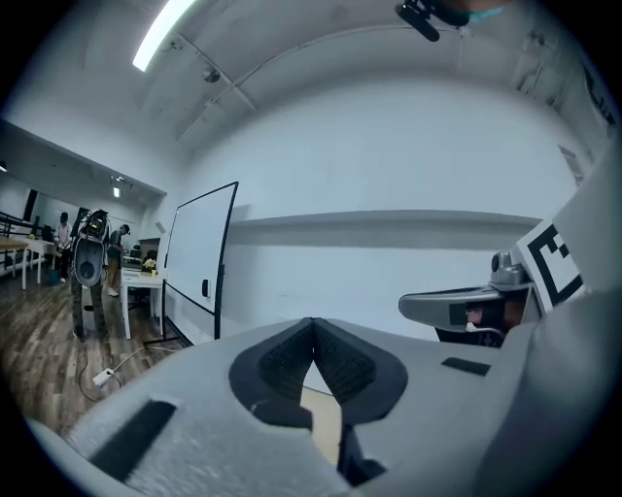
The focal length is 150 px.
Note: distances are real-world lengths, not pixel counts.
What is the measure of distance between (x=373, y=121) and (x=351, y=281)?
105.0 centimetres

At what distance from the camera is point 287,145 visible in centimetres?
100.4

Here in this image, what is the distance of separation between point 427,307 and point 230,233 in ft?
4.824

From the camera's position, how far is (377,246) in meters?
0.775

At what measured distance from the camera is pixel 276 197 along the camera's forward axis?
0.923 m

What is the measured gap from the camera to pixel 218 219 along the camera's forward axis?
905mm

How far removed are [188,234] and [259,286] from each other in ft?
2.719

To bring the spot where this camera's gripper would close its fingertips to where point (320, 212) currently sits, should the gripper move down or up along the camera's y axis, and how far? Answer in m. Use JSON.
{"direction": "up", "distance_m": 0.239}

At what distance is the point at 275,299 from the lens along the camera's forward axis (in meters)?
0.962

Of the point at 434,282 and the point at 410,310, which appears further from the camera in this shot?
the point at 434,282

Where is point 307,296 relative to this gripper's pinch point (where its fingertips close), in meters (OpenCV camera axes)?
(-0.029, 0.258, 0.767)

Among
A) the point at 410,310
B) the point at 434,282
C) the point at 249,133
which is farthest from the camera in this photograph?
the point at 249,133

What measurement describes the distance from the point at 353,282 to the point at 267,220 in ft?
2.231

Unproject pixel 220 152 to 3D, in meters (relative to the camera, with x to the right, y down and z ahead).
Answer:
(-1.143, -1.180, 1.489)

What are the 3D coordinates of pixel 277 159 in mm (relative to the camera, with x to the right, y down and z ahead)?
(-255, -660, 1006)

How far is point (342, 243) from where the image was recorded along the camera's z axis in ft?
2.812

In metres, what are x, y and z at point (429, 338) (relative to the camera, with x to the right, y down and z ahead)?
(0.615, 0.482, 0.566)

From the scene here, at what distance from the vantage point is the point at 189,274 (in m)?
0.956

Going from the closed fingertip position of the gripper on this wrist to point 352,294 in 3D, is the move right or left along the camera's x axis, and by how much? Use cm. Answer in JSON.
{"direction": "right", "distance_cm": 22.2}

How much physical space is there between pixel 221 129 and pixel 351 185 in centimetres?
237.7

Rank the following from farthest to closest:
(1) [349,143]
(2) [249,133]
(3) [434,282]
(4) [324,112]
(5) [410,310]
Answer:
(2) [249,133], (4) [324,112], (1) [349,143], (3) [434,282], (5) [410,310]

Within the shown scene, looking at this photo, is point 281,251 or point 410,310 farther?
point 281,251

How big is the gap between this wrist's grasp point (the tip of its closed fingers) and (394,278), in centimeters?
74.7

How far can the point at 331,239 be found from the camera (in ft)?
2.913

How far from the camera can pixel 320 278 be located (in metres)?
0.868

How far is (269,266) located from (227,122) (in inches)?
87.40
